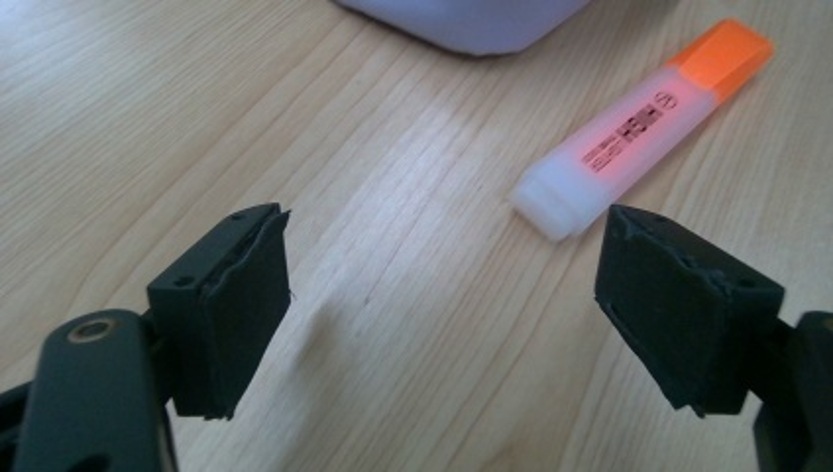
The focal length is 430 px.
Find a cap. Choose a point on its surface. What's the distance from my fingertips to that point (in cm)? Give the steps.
Where the fingertips would meet: at (454, 243), depth ≈ 11.2 cm
Cap: at (727, 54), depth ≈ 15.5 cm
Forward = object depth - fingertip depth = 15.5 - 11.2 = 4.3 cm
Right of the fingertips ≈ 10.5 cm
Down from the fingertips ≈ -6.9 cm
Total distance = √(forward² + right² + down²) = √(4.3² + 10.5² + (-6.9)²) = 13.3 cm
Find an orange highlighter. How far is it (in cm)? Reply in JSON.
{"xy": [588, 172], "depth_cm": 13.0}
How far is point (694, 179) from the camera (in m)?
0.147
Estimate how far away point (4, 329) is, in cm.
12.0
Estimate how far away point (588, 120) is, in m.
0.157
